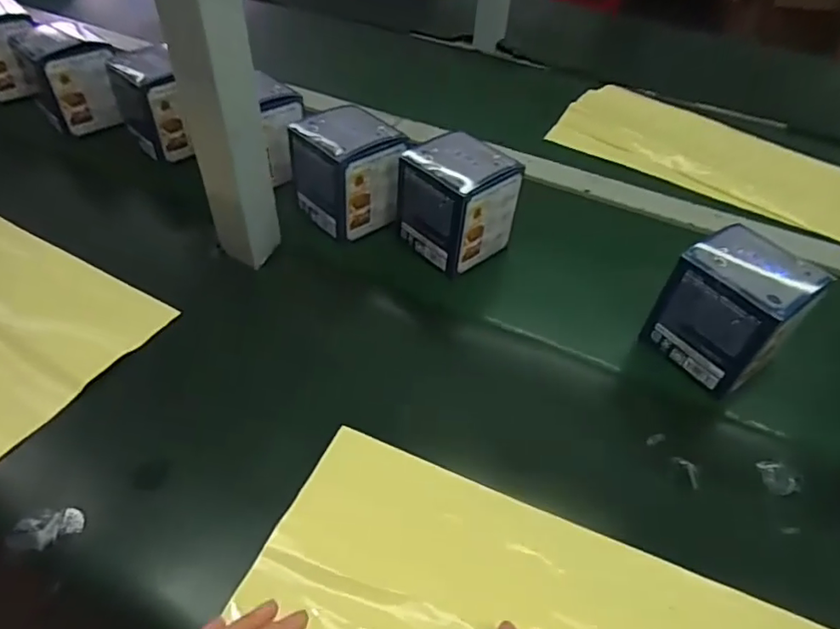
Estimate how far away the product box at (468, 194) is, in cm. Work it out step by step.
Endpoints: (460, 131), (460, 274)
True size ≈ 13.2 cm
Size in pixels = 274 − 131 = 143 px
Focal length ≈ 550 px
Depth = focal length × true size ÷ size in pixels = 550 × 13.2 ÷ 143 = 50.8 cm
